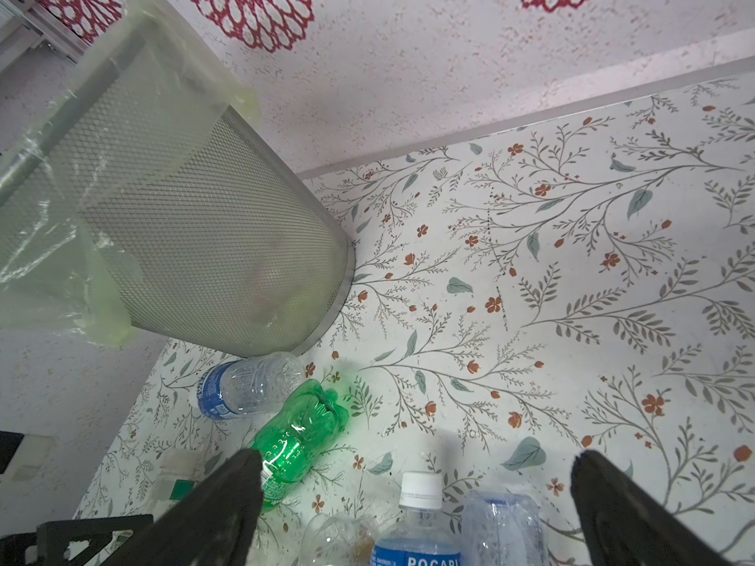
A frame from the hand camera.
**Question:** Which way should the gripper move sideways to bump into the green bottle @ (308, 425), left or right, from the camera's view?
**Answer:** Left.

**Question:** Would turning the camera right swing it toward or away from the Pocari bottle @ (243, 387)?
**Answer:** Away from.

